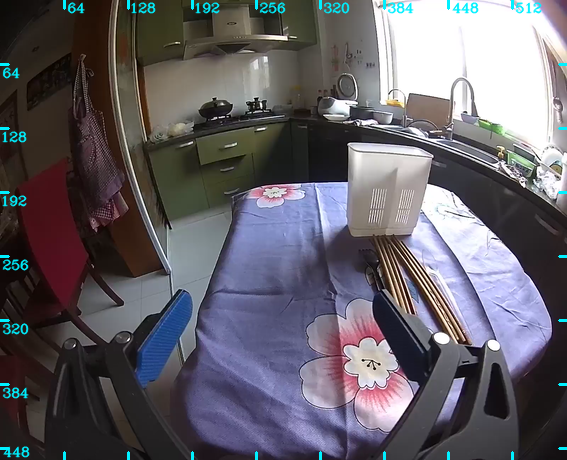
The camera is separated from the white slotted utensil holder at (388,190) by 13 inches.
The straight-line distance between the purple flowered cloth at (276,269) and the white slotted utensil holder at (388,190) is 9 inches.
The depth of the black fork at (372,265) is 12 inches.
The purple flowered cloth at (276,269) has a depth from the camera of 13 inches.
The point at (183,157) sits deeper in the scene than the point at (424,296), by 51 inches.
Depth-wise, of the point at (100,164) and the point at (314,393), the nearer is the point at (314,393).
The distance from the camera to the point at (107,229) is 42 inches.
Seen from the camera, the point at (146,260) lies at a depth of 51 inches.
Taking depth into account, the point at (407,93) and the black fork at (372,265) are 70 inches apart.
